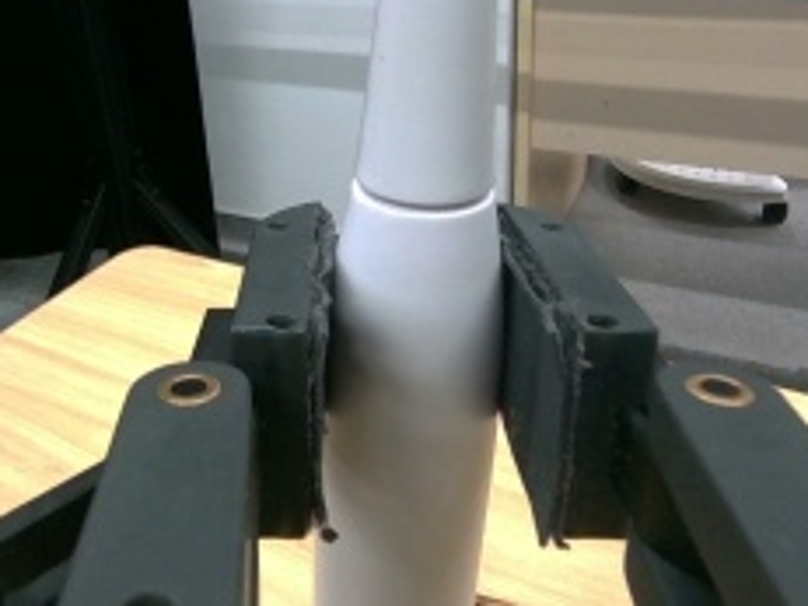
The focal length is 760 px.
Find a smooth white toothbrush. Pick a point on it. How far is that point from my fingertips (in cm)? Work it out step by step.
Where the fingertips would meet: at (401, 264), depth ~ 11.2 cm
Smooth white toothbrush: at (424, 152), depth ~ 8.4 cm
Forward = object depth - fingertip depth = 8.4 - 11.2 = -2.8 cm
Right of the fingertips ~ 0.0 cm
Down from the fingertips ~ -1.4 cm
Distance = sqrt(forward**2 + right**2 + down**2) = sqrt((-2.8)**2 + 0.0**2 + (-1.4)**2) = 3.1 cm
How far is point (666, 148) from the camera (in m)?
1.313
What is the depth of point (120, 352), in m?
0.472
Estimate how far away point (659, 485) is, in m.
0.070
